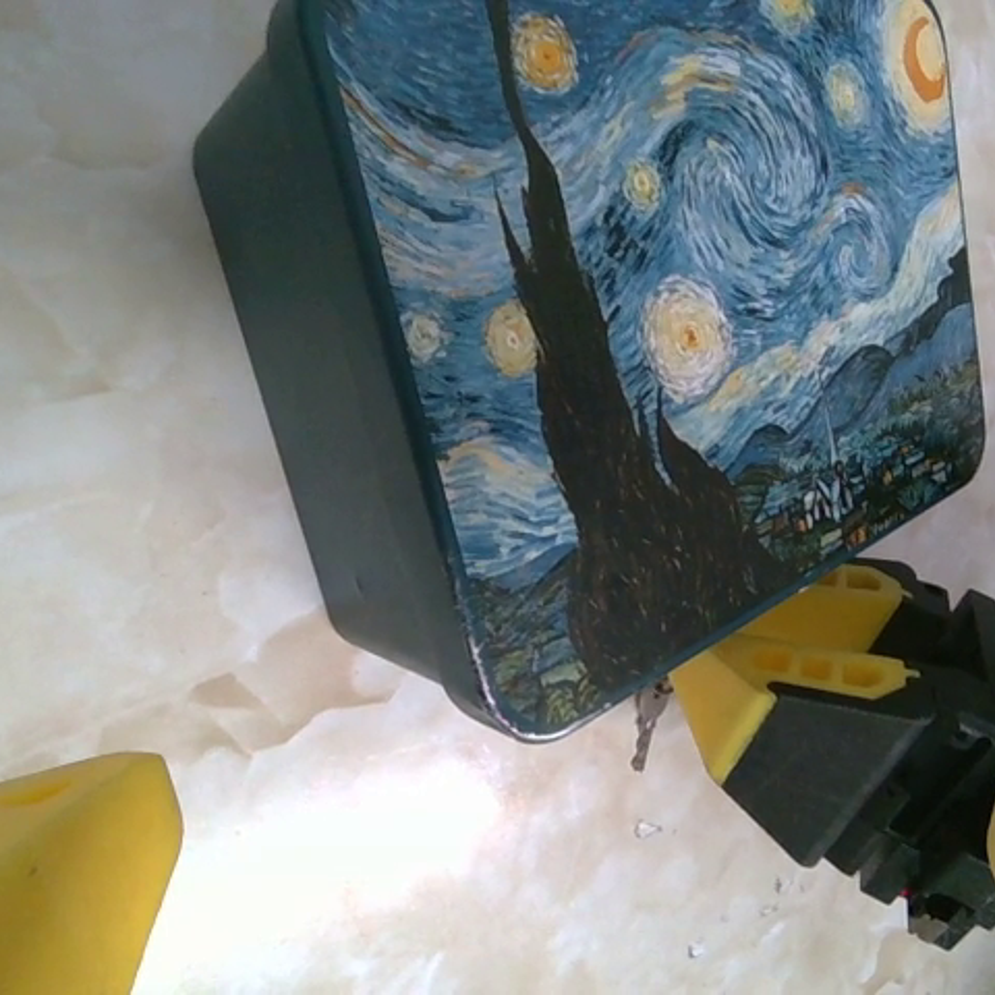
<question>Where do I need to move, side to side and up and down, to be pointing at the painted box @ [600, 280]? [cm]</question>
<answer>The move is 0.2 cm right and 4.5 cm up.</answer>
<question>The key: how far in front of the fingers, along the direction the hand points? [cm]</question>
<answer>It's 13.3 cm.</answer>
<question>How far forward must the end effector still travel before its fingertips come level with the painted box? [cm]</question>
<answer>Estimated 7.5 cm.</answer>
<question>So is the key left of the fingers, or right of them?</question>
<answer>My answer: right.</answer>
